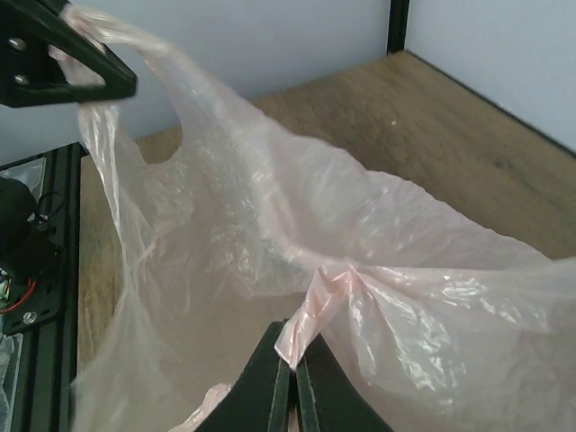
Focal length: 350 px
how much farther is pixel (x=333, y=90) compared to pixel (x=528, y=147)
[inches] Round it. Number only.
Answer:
7
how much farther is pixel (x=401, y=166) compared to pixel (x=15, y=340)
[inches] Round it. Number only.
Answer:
4
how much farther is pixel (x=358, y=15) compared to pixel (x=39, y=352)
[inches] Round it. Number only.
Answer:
13
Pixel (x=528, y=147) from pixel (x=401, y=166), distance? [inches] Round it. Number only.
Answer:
8
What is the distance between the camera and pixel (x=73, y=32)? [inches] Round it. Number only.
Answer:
8
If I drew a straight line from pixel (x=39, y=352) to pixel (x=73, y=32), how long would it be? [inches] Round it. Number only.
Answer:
15
